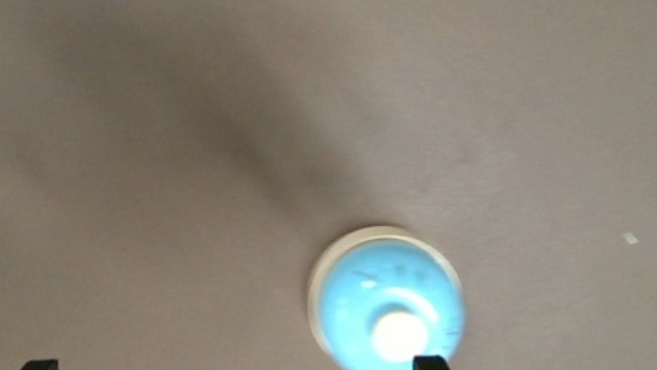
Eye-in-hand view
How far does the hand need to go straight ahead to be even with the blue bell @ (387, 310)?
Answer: 6.1 cm
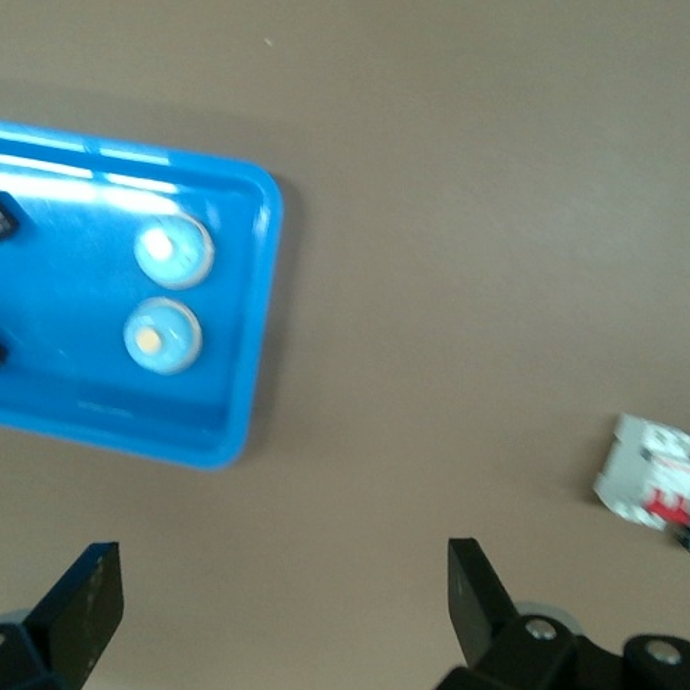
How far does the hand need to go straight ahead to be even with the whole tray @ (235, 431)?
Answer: 30.7 cm
